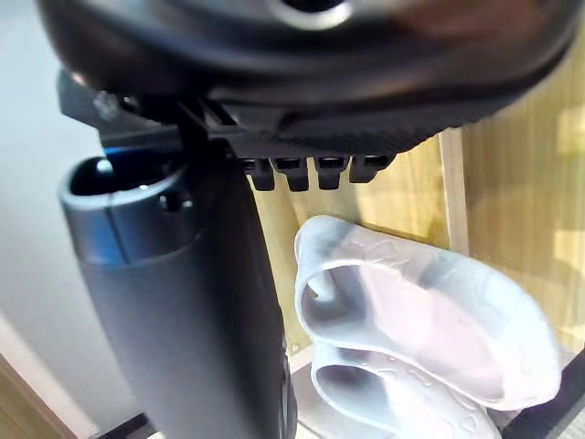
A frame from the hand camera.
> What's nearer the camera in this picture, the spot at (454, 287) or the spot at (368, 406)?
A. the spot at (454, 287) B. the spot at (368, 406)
A.
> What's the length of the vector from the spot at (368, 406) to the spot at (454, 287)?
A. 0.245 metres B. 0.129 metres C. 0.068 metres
B.
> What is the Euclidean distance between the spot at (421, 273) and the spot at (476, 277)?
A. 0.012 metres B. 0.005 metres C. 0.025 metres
C.
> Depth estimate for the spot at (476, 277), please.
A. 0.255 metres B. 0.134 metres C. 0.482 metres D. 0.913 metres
B.
